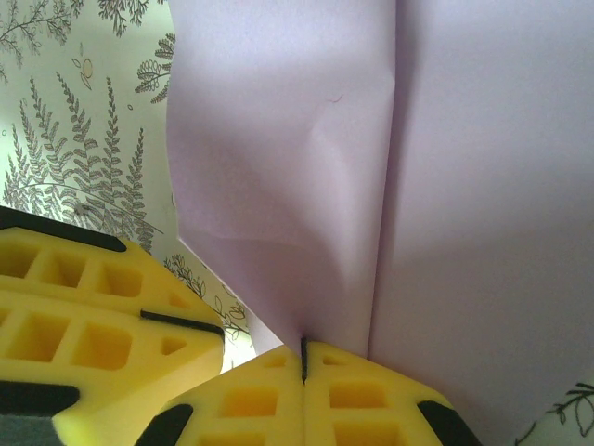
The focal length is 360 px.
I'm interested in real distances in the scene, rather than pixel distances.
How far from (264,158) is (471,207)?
54 millimetres

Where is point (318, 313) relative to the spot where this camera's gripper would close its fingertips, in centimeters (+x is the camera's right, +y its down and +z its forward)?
(0.4, -1.2, 0.1)

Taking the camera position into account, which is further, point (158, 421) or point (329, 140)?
point (329, 140)

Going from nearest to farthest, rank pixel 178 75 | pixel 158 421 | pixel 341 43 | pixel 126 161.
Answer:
pixel 158 421 < pixel 341 43 < pixel 178 75 < pixel 126 161

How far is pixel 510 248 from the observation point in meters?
0.07

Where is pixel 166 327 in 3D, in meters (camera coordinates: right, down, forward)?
(-0.032, 0.025, 0.087)

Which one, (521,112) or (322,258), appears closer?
(521,112)

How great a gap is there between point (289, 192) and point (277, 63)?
1.27 inches

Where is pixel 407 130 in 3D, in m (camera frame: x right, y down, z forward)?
(0.022, -0.019, 0.074)

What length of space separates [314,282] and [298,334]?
0.048 ft

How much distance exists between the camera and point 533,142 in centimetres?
6.1

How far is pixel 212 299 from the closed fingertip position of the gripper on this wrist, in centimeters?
3.9

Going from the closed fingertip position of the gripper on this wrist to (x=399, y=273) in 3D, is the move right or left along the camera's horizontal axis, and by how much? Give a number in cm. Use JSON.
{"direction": "right", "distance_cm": 2.0}

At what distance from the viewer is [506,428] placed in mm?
70

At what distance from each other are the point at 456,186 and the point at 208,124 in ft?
0.24

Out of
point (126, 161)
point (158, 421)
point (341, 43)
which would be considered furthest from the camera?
point (126, 161)

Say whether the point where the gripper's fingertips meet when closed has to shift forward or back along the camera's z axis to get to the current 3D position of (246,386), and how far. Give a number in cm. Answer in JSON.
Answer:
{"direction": "back", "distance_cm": 2.4}

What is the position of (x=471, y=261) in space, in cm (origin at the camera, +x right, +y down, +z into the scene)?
(3.3, 0.8, 7.0)

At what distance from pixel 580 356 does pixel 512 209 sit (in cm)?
2.7

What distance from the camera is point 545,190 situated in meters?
0.06

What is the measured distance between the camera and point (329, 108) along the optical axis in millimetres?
86

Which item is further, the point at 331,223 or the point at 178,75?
the point at 178,75

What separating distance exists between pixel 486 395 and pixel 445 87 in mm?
61

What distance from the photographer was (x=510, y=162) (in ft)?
0.21

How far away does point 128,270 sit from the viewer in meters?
0.10

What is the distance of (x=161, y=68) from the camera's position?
4.57 inches

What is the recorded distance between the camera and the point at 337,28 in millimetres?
81
